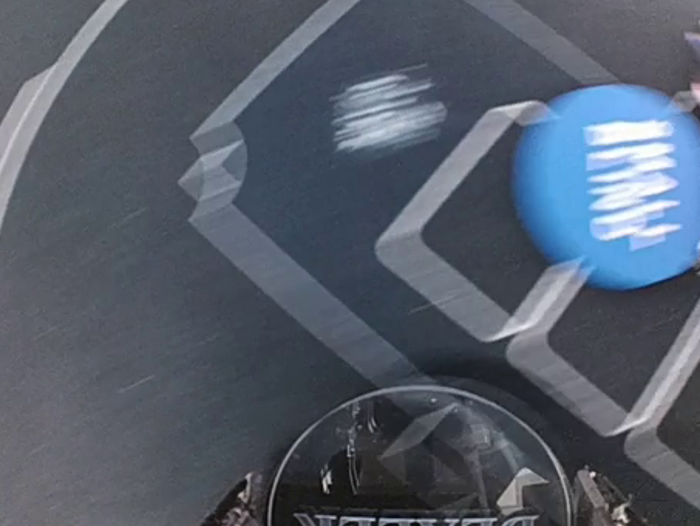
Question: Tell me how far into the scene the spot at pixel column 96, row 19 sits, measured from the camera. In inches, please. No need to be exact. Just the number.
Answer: 5

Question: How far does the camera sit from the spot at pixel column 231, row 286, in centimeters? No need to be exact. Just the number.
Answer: 11

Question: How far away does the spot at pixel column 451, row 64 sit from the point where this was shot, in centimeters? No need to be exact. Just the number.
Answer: 12

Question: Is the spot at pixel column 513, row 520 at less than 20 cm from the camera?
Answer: yes

